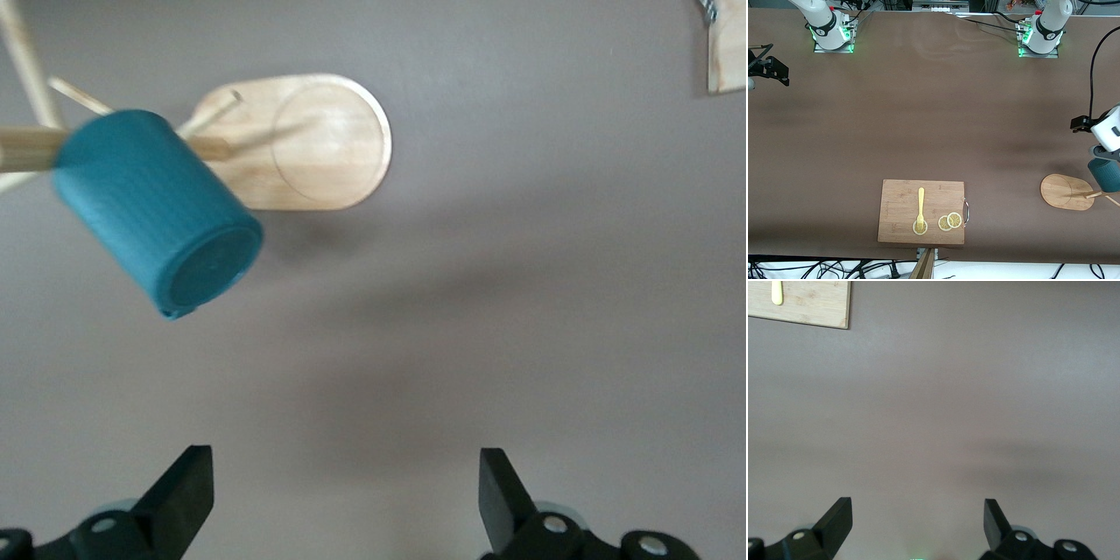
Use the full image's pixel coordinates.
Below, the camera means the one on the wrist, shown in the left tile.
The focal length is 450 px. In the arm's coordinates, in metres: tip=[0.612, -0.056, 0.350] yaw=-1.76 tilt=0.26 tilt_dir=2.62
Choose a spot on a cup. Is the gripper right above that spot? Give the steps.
Cup: at (158, 228)
Where the gripper would land: (393, 236)
Offset right in the image ≈ -0.117 m
Offset up in the image ≈ 0.063 m
Image right, in the arm's axes = (cos(yaw), sin(yaw)) = (cos(-1.76), sin(-1.76)) = (-0.188, -0.982)
Image up, in the arm's axes = (-sin(yaw), cos(yaw)) = (0.982, -0.188)
Move = offset right · image right + offset up · image up = -0.117 · (-0.188, -0.982) + 0.063 · (0.982, -0.188) = (0.084, 0.103) m
Goal = tip + move = (0.612, -0.056) + (0.084, 0.103) = (0.696, 0.047) m
Length of the move = √(0.084² + 0.103²) = 0.133 m
Lined up (within 0.02 m)? 0.133 ≥ 0.02, so no
